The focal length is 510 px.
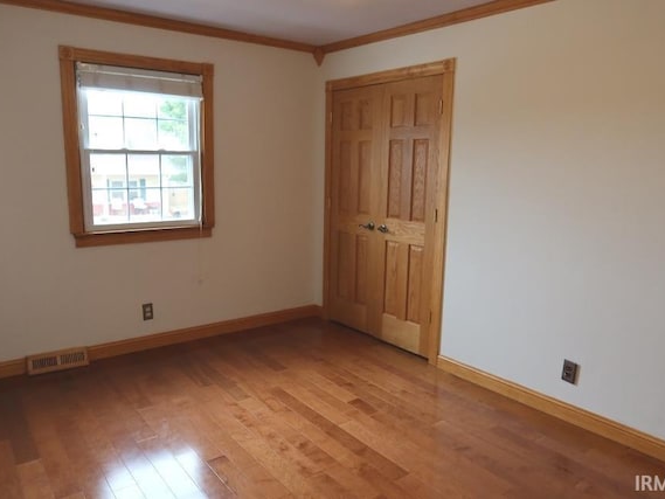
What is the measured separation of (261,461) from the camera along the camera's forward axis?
2.43 metres

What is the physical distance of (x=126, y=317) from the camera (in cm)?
370

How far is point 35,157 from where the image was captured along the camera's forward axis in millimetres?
3191

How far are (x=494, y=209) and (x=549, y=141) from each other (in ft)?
1.71

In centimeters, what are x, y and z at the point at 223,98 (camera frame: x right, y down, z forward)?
(-85, -118, 393)

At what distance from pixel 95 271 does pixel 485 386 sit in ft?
9.09

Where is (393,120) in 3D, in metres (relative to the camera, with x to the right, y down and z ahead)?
(0.45, -0.96, 3.78)

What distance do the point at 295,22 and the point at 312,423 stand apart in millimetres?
2687

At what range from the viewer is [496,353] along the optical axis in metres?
3.27

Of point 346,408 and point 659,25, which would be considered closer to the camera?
point 659,25

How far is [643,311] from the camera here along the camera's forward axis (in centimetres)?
257

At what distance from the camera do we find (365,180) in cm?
409

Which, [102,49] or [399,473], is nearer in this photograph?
[399,473]

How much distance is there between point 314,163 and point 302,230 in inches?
24.5

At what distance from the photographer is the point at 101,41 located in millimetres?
3334

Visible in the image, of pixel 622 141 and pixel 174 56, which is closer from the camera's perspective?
pixel 622 141

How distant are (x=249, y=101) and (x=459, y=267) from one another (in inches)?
83.4

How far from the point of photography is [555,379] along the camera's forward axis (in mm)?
2951

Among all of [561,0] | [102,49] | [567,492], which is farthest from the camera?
[102,49]

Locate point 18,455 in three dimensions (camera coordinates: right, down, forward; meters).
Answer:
(-1.52, 1.00, 2.41)

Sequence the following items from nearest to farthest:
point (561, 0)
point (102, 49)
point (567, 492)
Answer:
point (567, 492) → point (561, 0) → point (102, 49)

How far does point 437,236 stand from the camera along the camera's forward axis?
3539mm

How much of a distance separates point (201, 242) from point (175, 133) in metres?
0.85
